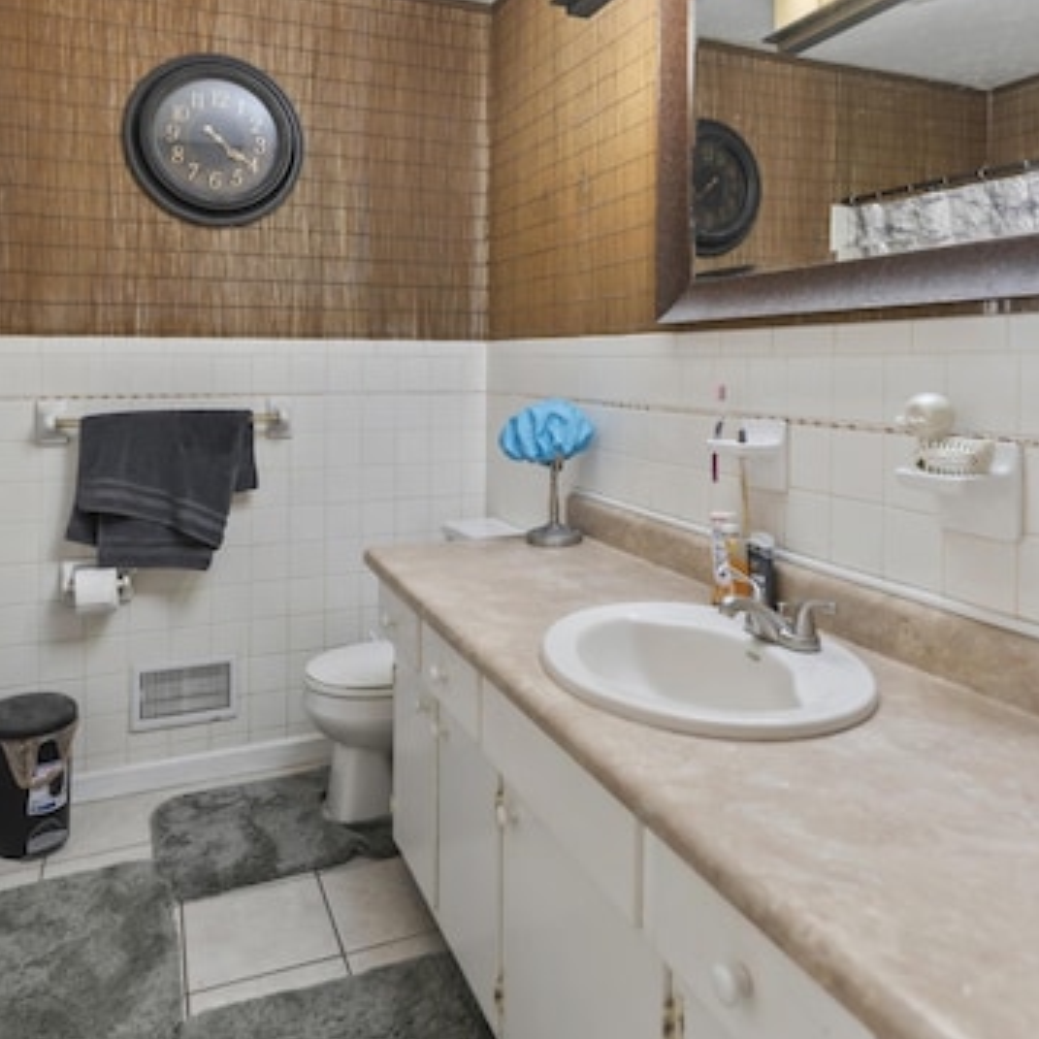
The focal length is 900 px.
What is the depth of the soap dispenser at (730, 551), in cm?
159.5
